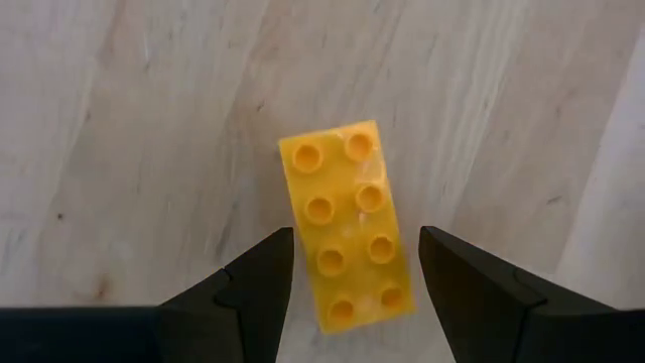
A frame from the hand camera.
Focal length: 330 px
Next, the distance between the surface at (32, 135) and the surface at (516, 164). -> 18.0 centimeters
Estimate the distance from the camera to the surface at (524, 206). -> 13.0 centimeters
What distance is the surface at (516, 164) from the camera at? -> 12.9 centimeters
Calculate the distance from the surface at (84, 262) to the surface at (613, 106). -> 21.4 centimeters
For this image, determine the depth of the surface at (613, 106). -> 13.3 centimeters
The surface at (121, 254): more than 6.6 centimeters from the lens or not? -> yep
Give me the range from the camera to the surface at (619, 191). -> 13.3 centimeters
